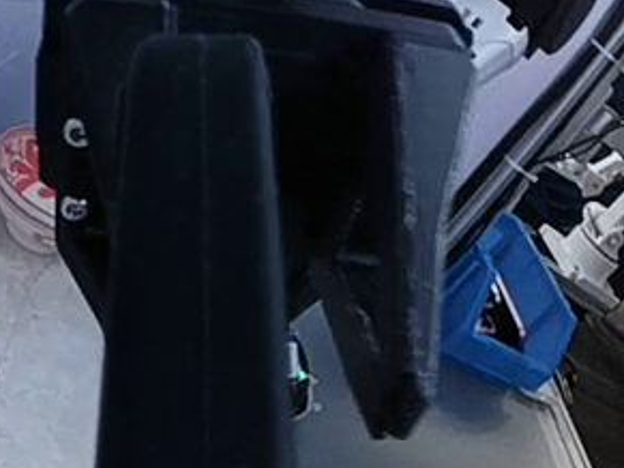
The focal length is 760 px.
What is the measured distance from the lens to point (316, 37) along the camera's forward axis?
15.5 cm

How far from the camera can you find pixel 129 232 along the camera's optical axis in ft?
0.231

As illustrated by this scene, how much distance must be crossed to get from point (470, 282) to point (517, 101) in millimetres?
193

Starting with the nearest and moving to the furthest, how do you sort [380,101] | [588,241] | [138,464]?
[138,464], [380,101], [588,241]

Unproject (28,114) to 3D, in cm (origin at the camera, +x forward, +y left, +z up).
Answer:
(67.9, 26.7, 11.3)

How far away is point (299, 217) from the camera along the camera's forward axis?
169mm

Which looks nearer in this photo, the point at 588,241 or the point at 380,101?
the point at 380,101

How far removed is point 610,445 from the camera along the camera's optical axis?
9.755 feet

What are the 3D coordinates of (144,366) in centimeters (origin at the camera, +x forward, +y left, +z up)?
(6.3, 1.4, -1.1)

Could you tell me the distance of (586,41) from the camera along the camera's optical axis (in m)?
0.706

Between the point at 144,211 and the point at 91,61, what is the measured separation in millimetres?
80

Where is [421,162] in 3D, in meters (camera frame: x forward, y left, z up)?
(0.133, -0.019, 0.012)

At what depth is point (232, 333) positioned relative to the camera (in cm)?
6.6

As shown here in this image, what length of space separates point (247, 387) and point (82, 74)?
3.76 inches

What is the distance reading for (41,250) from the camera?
534 millimetres

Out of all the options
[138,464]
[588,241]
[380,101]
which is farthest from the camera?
[588,241]

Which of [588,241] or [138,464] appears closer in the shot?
[138,464]

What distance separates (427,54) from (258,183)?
9.0 centimetres

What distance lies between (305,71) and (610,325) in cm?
301.8

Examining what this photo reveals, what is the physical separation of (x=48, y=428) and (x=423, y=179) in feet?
1.208

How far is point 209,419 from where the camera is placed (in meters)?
0.061

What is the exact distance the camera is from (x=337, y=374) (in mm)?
668
